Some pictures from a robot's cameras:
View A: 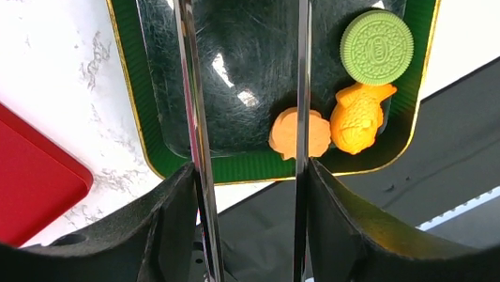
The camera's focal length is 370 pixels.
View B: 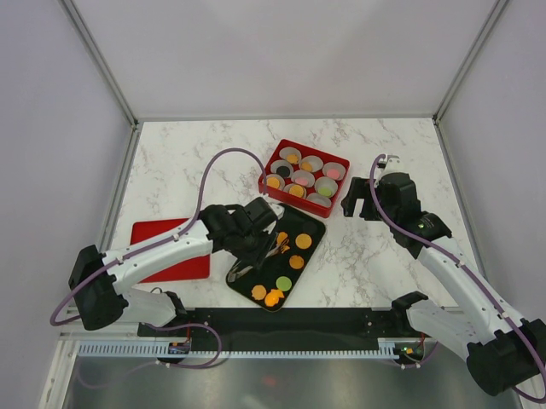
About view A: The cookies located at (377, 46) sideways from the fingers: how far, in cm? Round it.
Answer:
8 cm right
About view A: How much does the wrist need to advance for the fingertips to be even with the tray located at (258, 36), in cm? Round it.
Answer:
approx. 11 cm
